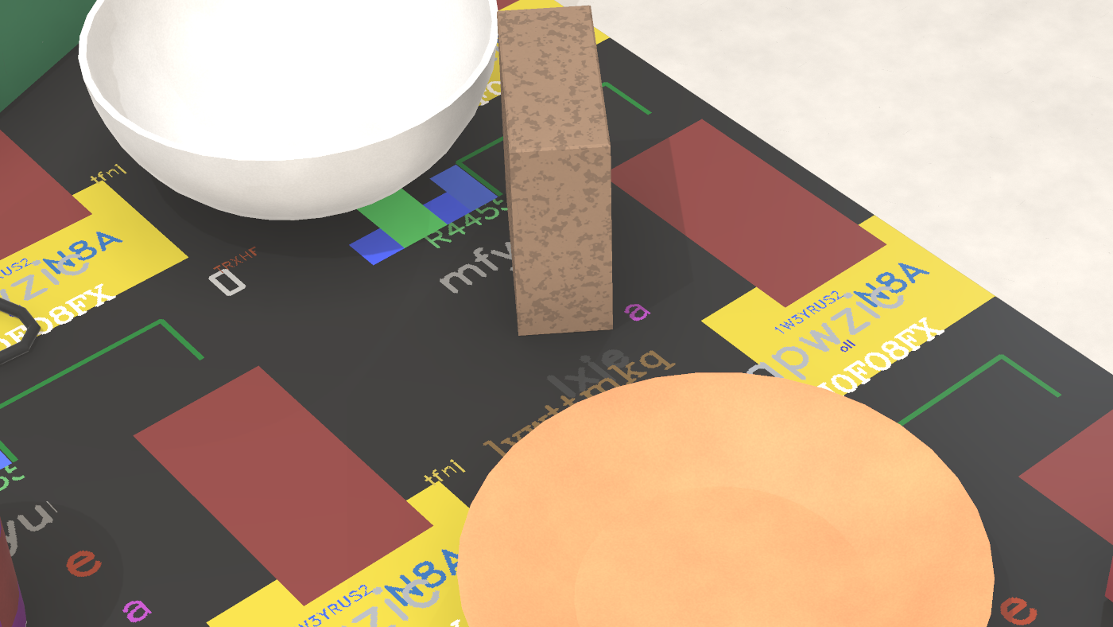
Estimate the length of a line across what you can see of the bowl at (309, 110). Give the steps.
Actual size ≈ 14.2 cm
Edges: (97, 110), (476, 110)
Size in pixels = 476 - 97 = 379 px
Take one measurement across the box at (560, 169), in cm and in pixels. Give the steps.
Actual size ≈ 3.7 cm
Edges: (505, 173), (609, 167)
Size in pixels = sqrt((609 - 505)^2 + (173 - 167)^2) = 104 px
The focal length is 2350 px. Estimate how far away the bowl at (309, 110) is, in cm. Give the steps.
Distance from the camera = focal length * actual size / size in pixels = 2350 * 14.2 / 379 = 88.0 cm
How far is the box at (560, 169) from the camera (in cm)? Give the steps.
Distance from the camera = focal length * actual size / size in pixels = 2350 * 3.7 / 104 = 83.6 cm
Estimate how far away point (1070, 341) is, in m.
2.201
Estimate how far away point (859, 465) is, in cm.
80.0
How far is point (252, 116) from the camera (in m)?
0.967
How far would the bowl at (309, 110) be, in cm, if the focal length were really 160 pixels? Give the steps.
Distance from the camera = focal length * actual size / size in pixels = 160 * 14.2 / 379 = 6.0 cm
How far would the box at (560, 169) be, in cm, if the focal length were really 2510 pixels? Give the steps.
Distance from the camera = focal length * actual size / size in pixels = 2510 * 3.7 / 104 = 89.3 cm
